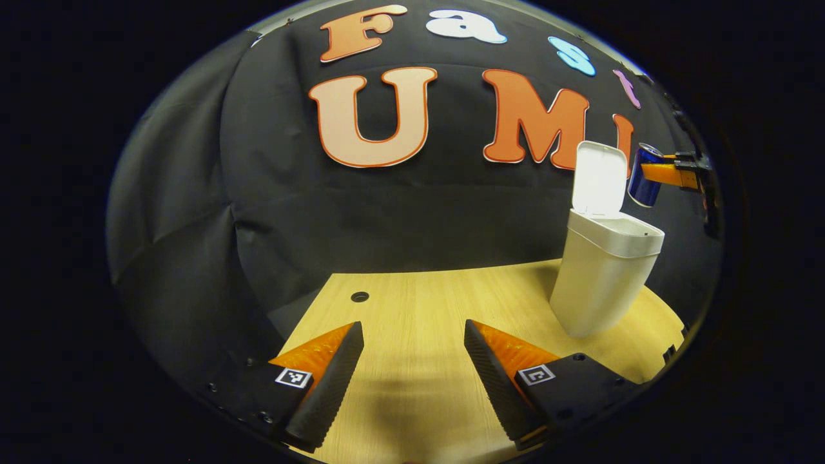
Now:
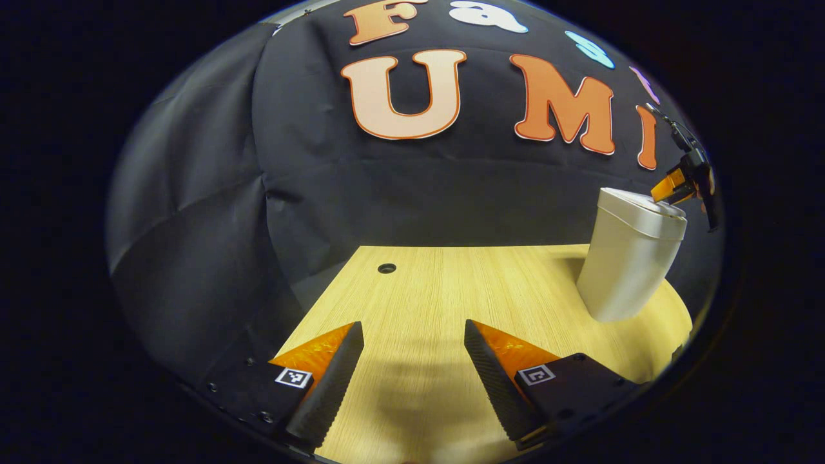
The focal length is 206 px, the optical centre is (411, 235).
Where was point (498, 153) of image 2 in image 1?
[466, 178]
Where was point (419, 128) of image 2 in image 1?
[387, 155]
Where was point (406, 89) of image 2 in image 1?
[374, 113]
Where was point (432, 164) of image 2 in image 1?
[400, 191]
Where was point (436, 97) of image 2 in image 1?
[403, 121]
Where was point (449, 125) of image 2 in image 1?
[417, 151]
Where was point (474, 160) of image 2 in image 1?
[442, 186]
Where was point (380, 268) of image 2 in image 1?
[353, 296]
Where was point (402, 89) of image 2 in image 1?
[370, 113]
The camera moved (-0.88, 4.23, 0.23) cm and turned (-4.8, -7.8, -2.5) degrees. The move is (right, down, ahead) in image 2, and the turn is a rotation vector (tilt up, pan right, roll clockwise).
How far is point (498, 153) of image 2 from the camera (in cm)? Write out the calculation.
Same point in image 1: (466, 178)
Lens distortion: too large to triangulate
Depth by eye ≈ 48.6 cm
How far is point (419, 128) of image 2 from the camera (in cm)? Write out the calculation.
Same point in image 1: (387, 155)
Lens distortion: too large to triangulate
Depth by eye ≈ 48.3 cm
